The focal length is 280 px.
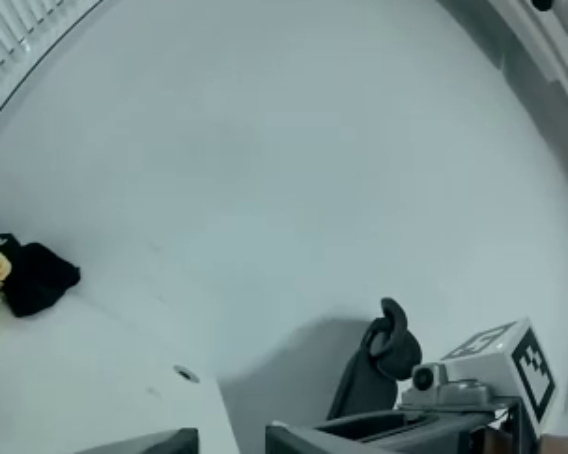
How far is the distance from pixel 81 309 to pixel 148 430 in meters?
0.364

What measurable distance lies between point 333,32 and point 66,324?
1.163 metres

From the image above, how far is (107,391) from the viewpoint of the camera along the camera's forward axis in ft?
0.930

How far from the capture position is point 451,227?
100.5cm

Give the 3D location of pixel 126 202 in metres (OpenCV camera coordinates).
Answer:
(-0.383, -0.072, 0.633)

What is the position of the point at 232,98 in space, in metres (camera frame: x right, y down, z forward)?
(-0.134, -0.365, 0.772)

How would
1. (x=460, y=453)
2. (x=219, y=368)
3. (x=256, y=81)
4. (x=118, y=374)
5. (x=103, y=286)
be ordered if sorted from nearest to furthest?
(x=460, y=453)
(x=118, y=374)
(x=103, y=286)
(x=219, y=368)
(x=256, y=81)

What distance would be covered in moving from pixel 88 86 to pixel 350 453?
733 mm

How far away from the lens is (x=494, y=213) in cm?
112.5

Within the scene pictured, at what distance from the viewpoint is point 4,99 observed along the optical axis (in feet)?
1.017

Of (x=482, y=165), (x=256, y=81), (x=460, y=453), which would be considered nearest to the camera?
(x=460, y=453)

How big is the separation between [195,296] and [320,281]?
34.9 cm

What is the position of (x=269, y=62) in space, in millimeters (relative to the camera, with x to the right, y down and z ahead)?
(-30, -503, 833)

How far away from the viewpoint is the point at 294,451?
77 millimetres

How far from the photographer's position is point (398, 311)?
63.8 cm

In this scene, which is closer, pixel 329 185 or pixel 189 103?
pixel 189 103

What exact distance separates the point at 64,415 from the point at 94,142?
0.641 m

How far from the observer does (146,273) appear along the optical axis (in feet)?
2.053

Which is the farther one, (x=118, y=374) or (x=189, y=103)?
(x=189, y=103)

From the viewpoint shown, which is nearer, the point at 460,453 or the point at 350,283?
the point at 460,453

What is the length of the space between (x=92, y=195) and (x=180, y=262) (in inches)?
11.03

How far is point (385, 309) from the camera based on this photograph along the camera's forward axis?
0.689 meters

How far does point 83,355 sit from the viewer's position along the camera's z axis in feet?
1.063
